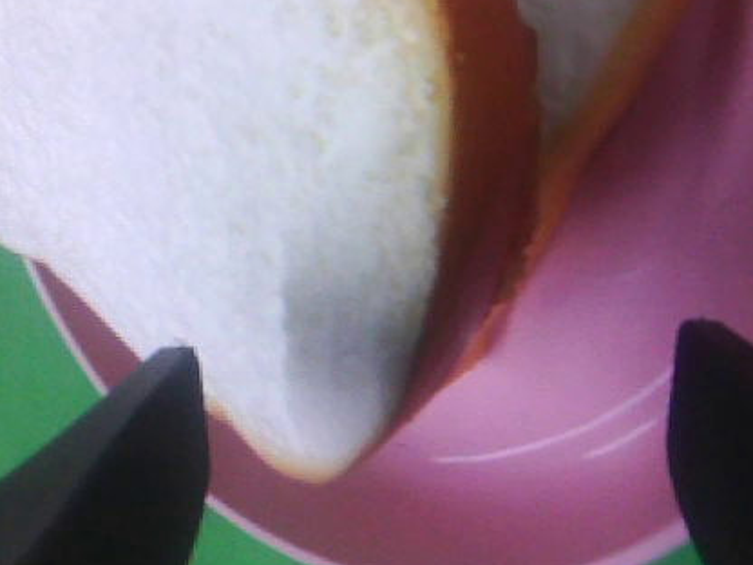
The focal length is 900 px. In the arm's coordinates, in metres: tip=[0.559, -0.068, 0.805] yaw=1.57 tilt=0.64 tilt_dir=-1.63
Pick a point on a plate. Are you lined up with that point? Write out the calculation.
Plate: pixel (748, 201)
Going straight down, the gripper lands at: (611, 249)
Gap right in the image ≈ 0.024 m
Gap up in the image ≈ 0.016 m
Image right, in the arm's axes = (cos(yaw), sin(yaw)) = (cos(1.57), sin(1.57)) = (0.001, 1.000)
Image up, in the arm's axes = (-sin(yaw), cos(yaw)) = (-1.000, 0.001)
Move = gap right * image right + gap up * image up = 0.024 * (0.001, 1.000) + 0.016 * (-1.000, 0.001) = (-0.016, 0.024) m
Goal = tip + move = (0.559, -0.068) + (-0.016, 0.024) = (0.543, -0.044) m
Distance to move = sqrt((-0.016)^2 + 0.024^2) = 0.029 m
Lined up (within 0.02 m)? 0.029 >= 0.02, so no
